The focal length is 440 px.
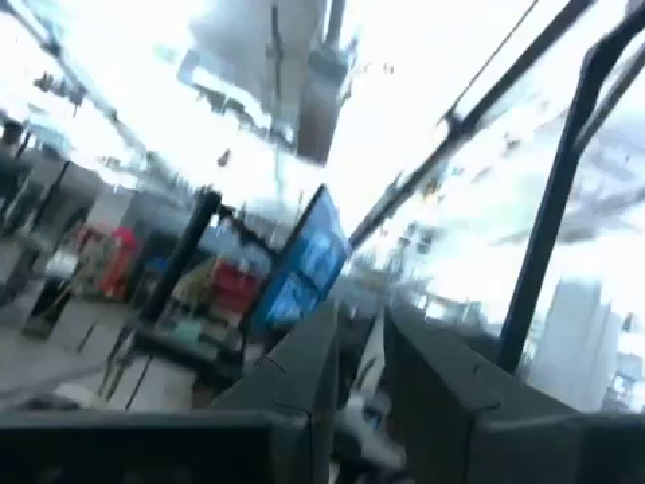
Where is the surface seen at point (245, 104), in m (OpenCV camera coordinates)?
(-0.640, -1.139, 3.603)

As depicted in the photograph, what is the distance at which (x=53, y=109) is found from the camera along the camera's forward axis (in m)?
4.188

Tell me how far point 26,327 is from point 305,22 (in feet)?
10.658

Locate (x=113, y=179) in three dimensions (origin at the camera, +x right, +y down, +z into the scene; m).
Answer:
(-2.099, -0.628, 4.355)

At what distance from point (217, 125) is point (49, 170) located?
174.7 cm

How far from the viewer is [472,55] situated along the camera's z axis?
2432 mm

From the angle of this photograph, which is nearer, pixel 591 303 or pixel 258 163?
pixel 591 303

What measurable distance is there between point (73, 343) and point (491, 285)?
3695 millimetres

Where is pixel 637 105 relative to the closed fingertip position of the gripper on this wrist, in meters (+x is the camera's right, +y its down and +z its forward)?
(1.646, -0.737, 2.162)

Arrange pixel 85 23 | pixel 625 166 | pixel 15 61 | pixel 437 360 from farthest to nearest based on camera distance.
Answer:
pixel 15 61 > pixel 85 23 > pixel 625 166 > pixel 437 360

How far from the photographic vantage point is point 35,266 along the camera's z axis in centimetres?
394.6

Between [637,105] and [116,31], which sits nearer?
[637,105]

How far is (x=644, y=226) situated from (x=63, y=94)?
491.0cm

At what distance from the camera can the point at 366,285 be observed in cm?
417.7

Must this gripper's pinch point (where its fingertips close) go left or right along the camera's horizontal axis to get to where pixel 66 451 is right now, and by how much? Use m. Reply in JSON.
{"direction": "left", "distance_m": 0.031}

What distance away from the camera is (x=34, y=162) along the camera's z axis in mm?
4132

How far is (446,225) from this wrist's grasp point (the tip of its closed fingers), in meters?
4.223

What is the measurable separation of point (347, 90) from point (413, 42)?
0.635 metres

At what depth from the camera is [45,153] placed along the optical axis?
4166mm

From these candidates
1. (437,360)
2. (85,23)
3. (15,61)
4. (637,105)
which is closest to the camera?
(437,360)

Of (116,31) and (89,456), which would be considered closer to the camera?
(89,456)

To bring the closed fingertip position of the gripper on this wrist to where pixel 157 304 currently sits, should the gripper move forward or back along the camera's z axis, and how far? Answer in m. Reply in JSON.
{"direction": "forward", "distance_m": 0.959}

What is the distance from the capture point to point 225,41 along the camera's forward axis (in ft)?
10.145

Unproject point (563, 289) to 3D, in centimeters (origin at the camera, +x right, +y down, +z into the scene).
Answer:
(179.4, 35.5, 321.8)

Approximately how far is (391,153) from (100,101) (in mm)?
2894

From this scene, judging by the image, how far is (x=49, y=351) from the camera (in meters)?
3.224

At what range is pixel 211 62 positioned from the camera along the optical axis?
131.21 inches
